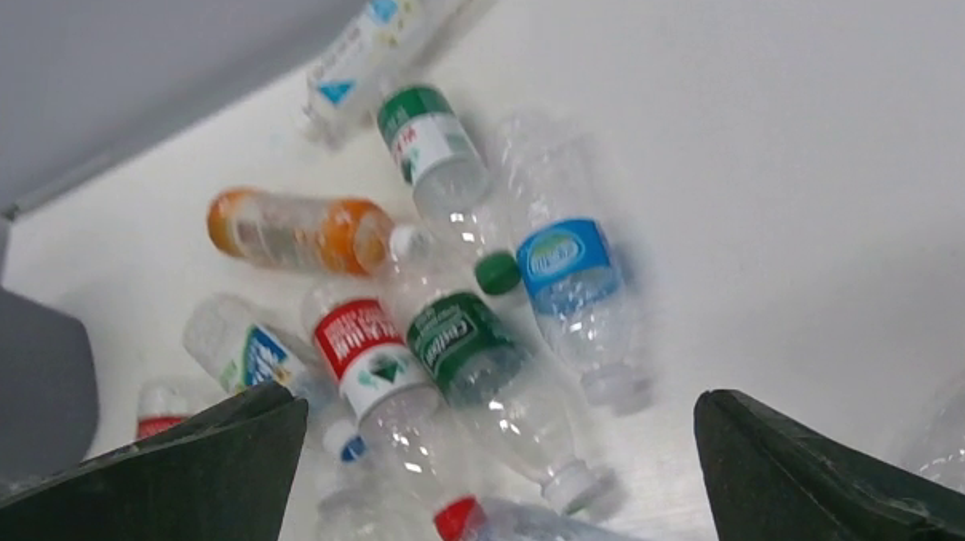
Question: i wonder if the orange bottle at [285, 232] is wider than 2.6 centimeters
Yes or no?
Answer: yes

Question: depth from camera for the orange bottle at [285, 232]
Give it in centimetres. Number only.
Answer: 56.6

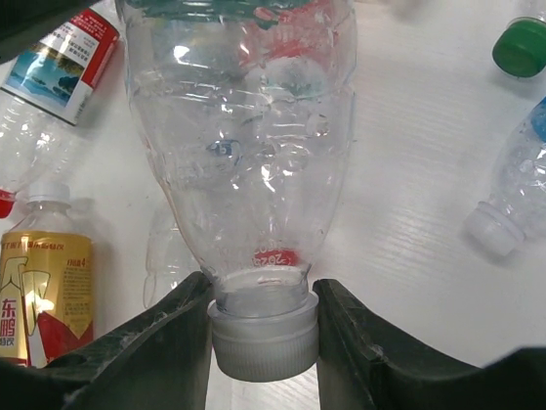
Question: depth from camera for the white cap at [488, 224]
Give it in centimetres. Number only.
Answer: 24.2

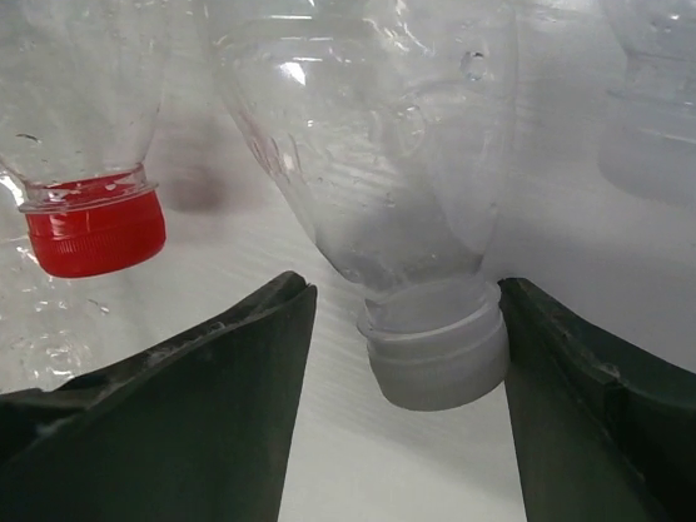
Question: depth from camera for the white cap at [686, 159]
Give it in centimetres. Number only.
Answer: 9.6

